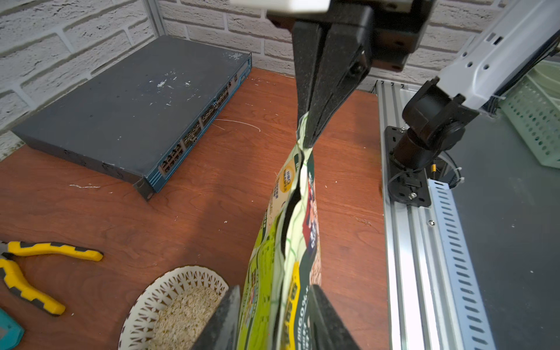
Q: Is the bowl located at (157, 290) still farther away than 17 cm along the line the tool tip is pointing? Return JSON.
A: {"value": false}
Q: side-to-side offset of the bowl located at (157, 290) from fingertips
Use cm. Return JSON. Positive means right.
A: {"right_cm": -14.0}
